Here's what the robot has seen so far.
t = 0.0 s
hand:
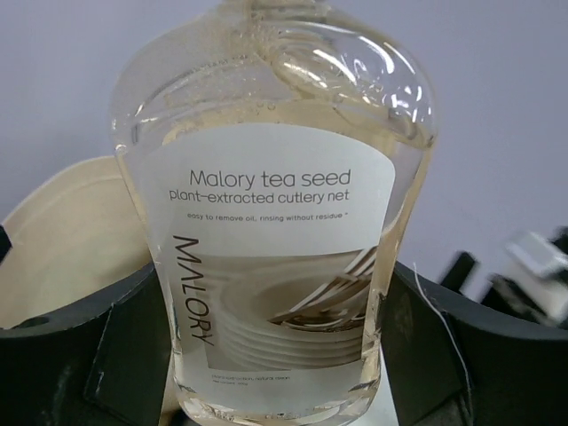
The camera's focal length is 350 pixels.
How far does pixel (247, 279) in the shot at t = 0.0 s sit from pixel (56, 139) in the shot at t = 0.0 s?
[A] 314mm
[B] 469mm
B
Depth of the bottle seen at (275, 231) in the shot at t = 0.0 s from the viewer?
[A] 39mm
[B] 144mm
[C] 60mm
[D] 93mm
D
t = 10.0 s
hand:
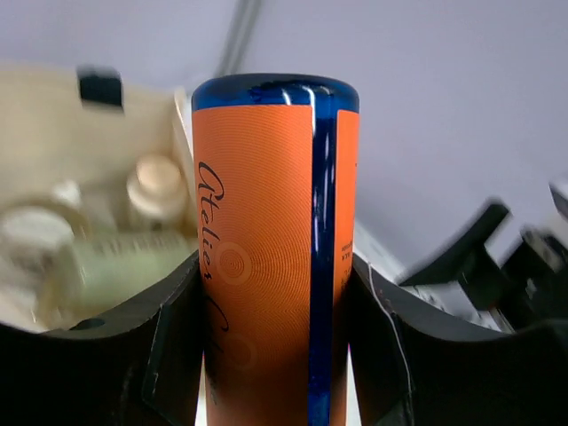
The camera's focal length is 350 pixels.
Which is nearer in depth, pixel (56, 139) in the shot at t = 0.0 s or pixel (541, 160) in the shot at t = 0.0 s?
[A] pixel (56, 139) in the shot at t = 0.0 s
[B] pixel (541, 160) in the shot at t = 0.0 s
A
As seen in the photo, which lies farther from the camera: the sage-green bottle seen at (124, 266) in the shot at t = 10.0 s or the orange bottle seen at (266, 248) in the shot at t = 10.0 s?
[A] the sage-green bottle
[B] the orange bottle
A
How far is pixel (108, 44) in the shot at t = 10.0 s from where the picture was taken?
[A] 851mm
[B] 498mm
B
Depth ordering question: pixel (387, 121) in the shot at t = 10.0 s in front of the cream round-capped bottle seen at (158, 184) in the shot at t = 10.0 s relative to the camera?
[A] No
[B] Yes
A
